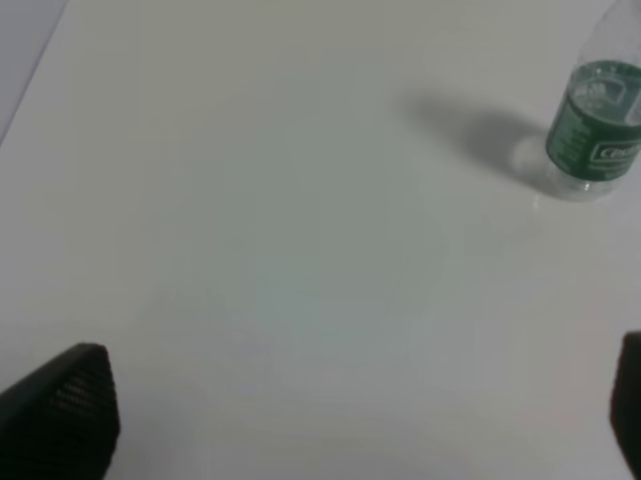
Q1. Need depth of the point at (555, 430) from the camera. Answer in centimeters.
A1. approximately 32.8 cm

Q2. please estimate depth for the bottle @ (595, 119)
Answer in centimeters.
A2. approximately 34.5 cm

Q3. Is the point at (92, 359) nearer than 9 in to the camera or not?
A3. yes

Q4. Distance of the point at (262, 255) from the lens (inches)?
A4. approximately 15.6 in

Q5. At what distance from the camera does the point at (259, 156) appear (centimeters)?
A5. approximately 45.1 cm

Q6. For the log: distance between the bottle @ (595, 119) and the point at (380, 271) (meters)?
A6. approximately 0.153 m

